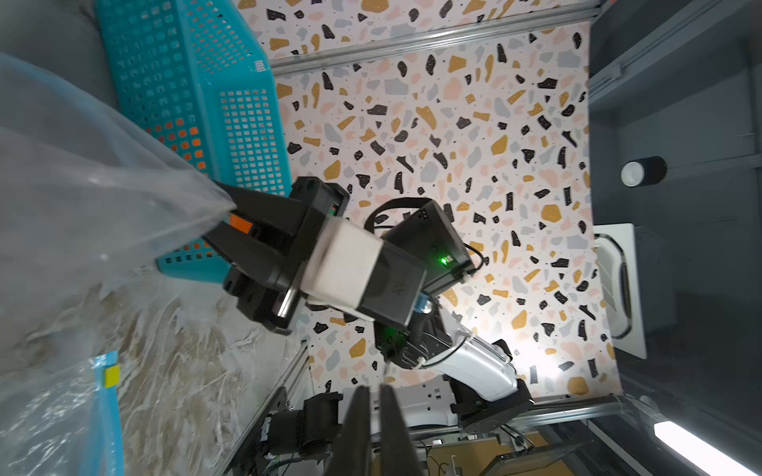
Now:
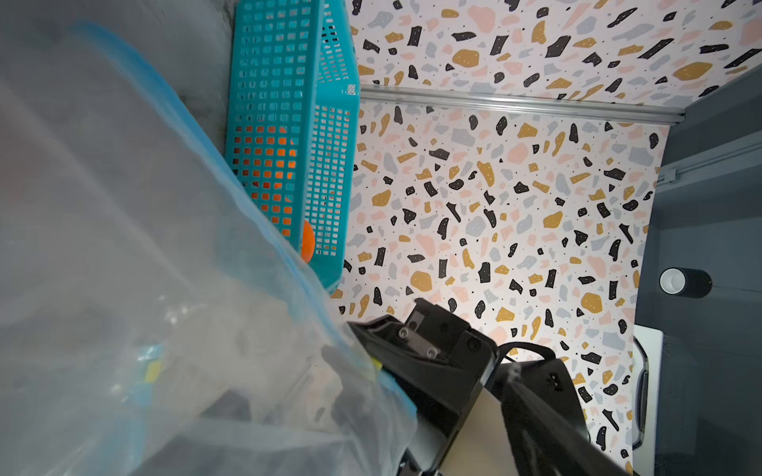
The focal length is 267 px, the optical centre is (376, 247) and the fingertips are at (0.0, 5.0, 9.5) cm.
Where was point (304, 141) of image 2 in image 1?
[202, 126]
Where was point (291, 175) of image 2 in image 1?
[201, 165]
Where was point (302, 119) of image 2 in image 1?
[194, 105]
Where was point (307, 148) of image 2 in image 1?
[206, 133]
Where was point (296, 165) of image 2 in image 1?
[203, 154]
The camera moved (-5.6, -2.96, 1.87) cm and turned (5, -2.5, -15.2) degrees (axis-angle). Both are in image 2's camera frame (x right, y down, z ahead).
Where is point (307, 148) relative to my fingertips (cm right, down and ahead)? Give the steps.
Same point in image 1: (206, 133)
Lens distortion: small
Corrected for the turn = (206, 133) rotated by (-5, 2.5, 15.2) degrees = (258, 126)
Disparity in x = 258 - 307 = -49 px
Pixels from centre = 258 - 376 = -118 px
Depth = (focal length × move right - pixels from centre × move ahead) / disparity = (267 × (-5.6) - (-118) × 1.87) / (-49) = (-1495.2 - (-220.66)) / (-49) = -1274.54 / (-49) = 26.0 cm
Right of the camera ≈ -6.8 cm
Down from the camera ≈ -9.1 cm
From the fingertips = (right, down, depth) - fingertips = (-6.8, -9.1, 26.0) - (0.0, 5.0, 9.5) = (-6.8, -14.1, 16.5) cm
Between the fingers? no
